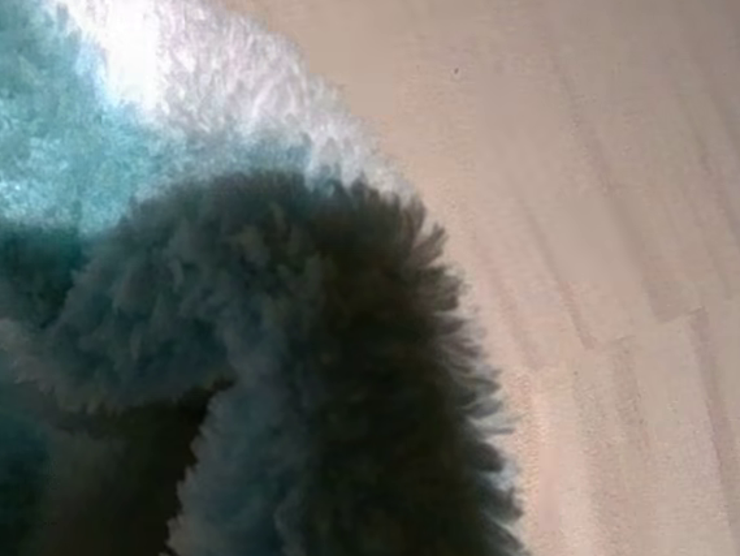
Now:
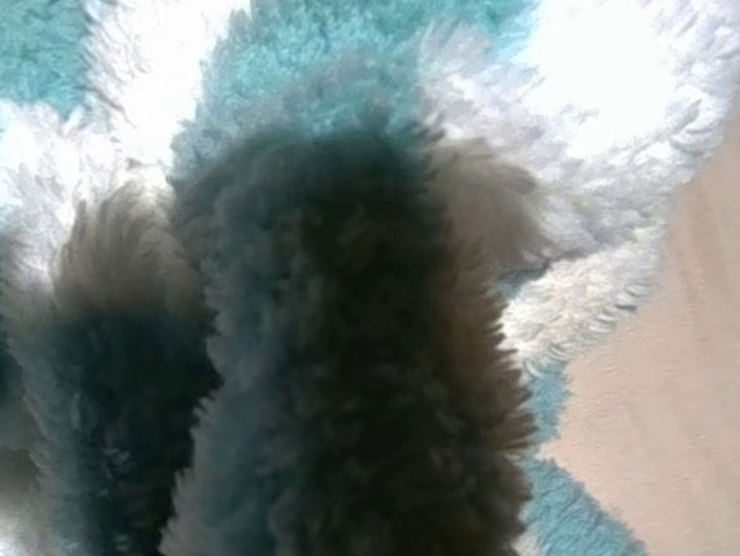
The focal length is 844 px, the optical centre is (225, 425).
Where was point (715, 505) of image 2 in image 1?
out of view
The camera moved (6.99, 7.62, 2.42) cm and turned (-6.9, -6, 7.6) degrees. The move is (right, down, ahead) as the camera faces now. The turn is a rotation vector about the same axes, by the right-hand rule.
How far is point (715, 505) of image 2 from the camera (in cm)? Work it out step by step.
Same point in image 1: out of view, so can't triangulate
Depth ~ 16.2 cm
